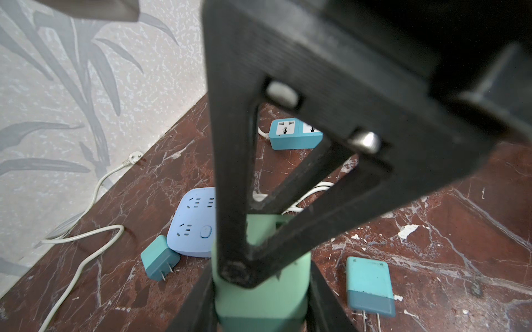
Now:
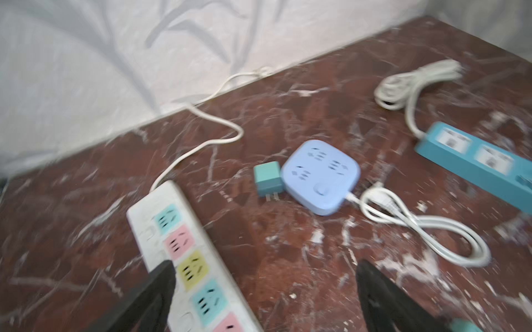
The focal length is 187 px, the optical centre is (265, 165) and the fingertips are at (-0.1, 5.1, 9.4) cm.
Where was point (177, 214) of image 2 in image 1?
out of view
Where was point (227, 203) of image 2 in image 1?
[127, 315]
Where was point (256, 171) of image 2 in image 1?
[142, 258]
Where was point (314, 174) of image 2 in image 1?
[195, 224]
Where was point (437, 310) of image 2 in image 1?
[336, 264]
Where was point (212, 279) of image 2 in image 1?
out of view
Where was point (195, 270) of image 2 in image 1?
out of view
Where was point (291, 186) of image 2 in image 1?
[179, 249]
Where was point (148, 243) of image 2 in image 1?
out of view
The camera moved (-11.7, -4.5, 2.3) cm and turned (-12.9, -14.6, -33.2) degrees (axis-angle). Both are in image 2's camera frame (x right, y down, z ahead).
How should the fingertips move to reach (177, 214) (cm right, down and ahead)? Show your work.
Same point in image 1: out of view, so can't triangulate
Depth by eye ≈ 28.3 cm
Right of the camera ≈ -13.3 cm
Down from the camera ≈ 6.9 cm
From the fingertips = (right, down, depth) - fingertips = (-13.3, 6.9, 28.3) - (-0.1, 5.1, 9.4) = (-13.2, 1.8, 18.9) cm
Between the fingers? no
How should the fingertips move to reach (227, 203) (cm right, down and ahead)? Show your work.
Same point in image 1: (127, 315)
Lens distortion: small
Corrected for the turn = (127, 315) rotated by (12.9, 14.6, 33.2) degrees = (163, 179)
Parallax in x = 163 - 227 = -64 px
Pixels from centre = 163 - 265 = -102 px
Depth = (focal length · move right - pixels from centre · move ahead) / parallax = (187 · (-11.7) - (-102) · 2.3) / (-64) = (-2187.9 - (-234.6)) / (-64) = -1953.3 / (-64) = 30.5 cm
Right of the camera ≈ -6.1 cm
Down from the camera ≈ 5.9 cm
From the fingertips = (right, down, depth) - fingertips = (-6.1, 5.9, 30.5) - (-0.1, 5.1, 9.4) = (-6.0, 0.8, 21.1) cm
Between the fingers? no
